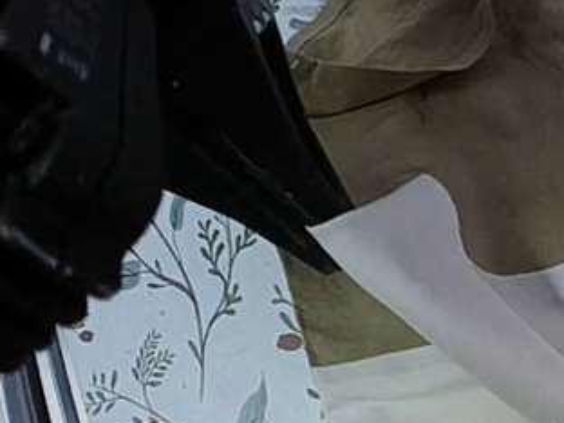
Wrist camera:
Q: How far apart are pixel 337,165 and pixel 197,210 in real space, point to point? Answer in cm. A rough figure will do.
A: 7 centimetres
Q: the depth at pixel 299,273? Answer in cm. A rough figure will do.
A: 23 centimetres
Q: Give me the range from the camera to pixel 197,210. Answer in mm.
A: 282 millimetres
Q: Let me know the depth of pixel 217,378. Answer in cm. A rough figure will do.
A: 24 centimetres
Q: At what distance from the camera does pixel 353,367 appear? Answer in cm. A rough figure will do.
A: 22 centimetres
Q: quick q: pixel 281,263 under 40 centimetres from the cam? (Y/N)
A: Y
